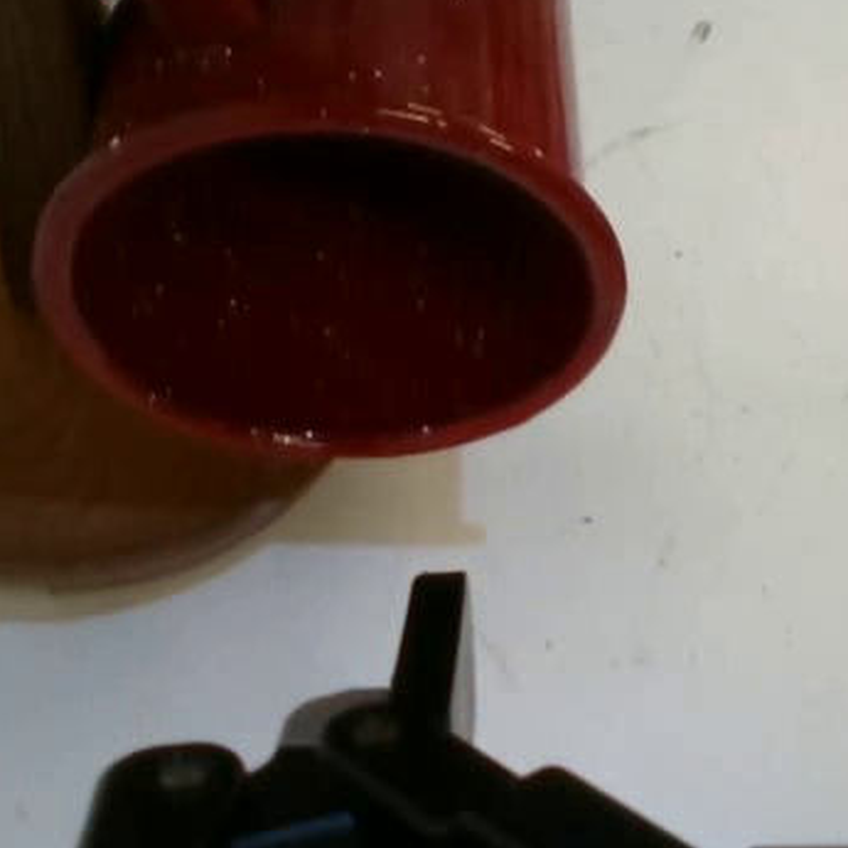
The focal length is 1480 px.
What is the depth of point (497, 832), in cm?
11.3
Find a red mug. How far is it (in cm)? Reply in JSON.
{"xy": [325, 242], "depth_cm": 31.6}
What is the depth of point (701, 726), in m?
0.319
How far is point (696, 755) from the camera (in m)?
0.315
